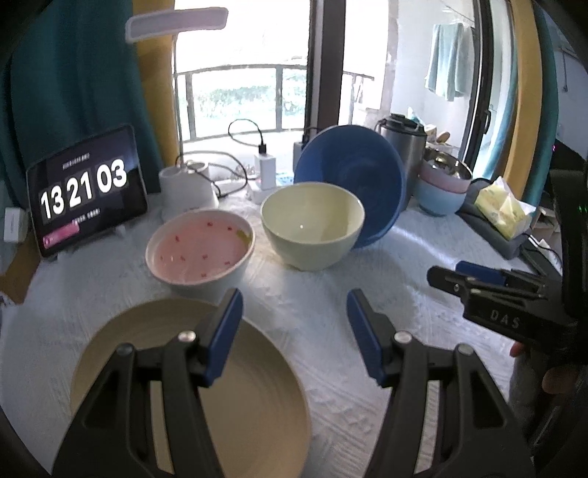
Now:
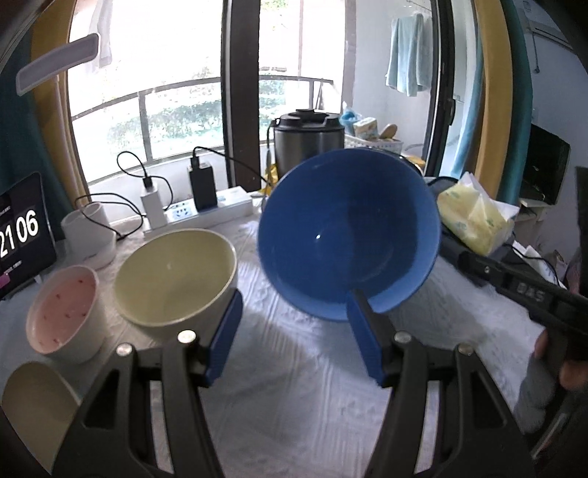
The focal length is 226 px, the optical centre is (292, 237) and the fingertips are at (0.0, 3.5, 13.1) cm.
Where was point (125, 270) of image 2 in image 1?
[268, 205]
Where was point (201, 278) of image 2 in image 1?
[329, 221]
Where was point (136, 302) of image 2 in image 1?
[280, 226]
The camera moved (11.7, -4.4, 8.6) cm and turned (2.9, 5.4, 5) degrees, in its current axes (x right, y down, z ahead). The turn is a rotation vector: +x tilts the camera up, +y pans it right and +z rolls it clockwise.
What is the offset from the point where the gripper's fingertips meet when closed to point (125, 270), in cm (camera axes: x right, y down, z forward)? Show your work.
Match in image 1: (268, 205)
Lens distortion: too large to triangulate
Depth ≈ 17.2 cm
Right of the camera ≈ -16.0 cm
Down from the camera ≈ 3.2 cm
Offset = (right, down, depth) − fingertips = (-16.0, 3.2, 17.2) − (0.0, 3.5, 13.1) = (-16.0, -0.3, 4.1) cm
If I closed now, would that point be between the fingertips? no
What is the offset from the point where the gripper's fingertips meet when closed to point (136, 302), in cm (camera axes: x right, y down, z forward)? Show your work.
Match in image 1: (280, 226)
Lens distortion: too large to triangulate
Depth ≈ 16.8 cm
Right of the camera ≈ -14.5 cm
Down from the camera ≈ 6.1 cm
Offset = (right, down, depth) − fingertips = (-14.5, 6.1, 16.8) − (0.0, 3.5, 13.1) = (-14.5, 2.6, 3.7) cm
If I closed now, would that point be between the fingertips? no
